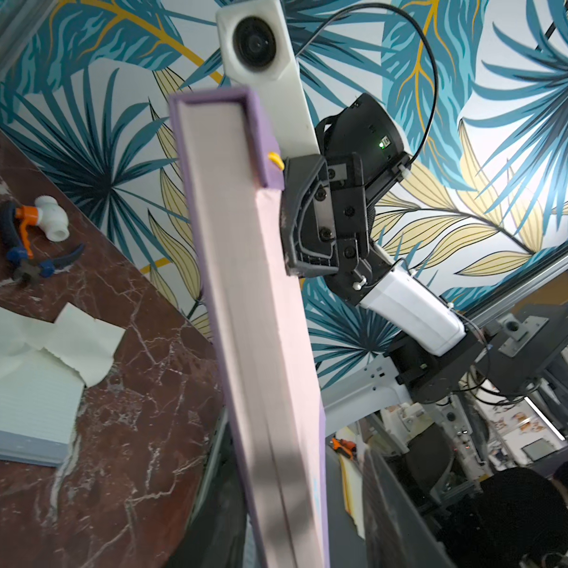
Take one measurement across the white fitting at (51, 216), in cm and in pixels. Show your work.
Actual size ≈ 7.8 cm
Edges: (48, 195), (56, 241)
Size in the image = √((56 - 48)² + (241 - 195)²) = 47 px
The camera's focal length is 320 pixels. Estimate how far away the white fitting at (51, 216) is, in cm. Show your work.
Depth = focal length × actual size / size in the image = 320 × 7.8 / 47 = 53.1 cm
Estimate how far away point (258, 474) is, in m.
0.078
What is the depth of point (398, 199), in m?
0.689
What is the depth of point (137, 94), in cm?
62.4
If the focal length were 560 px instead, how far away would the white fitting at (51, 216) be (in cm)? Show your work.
Depth = focal length × actual size / size in the image = 560 × 7.8 / 47 = 92.9 cm
